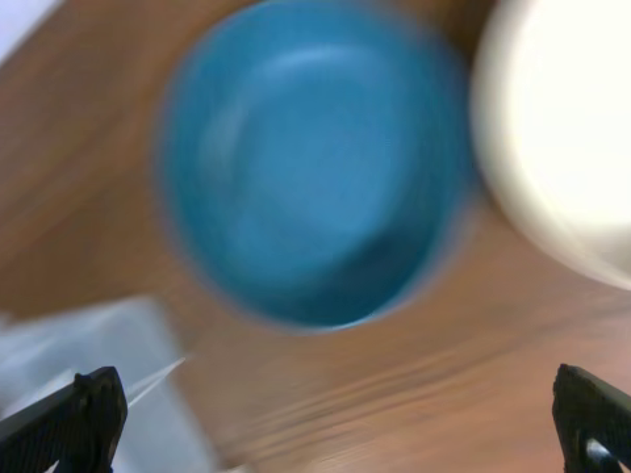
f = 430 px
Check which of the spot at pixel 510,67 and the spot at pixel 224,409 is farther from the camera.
the spot at pixel 224,409
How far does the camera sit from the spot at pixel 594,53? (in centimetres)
about 24.2 cm
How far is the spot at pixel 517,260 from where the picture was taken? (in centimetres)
about 27.3 cm
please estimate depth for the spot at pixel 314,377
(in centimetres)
about 33.5 cm
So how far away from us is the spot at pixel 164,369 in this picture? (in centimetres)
about 38.5 cm
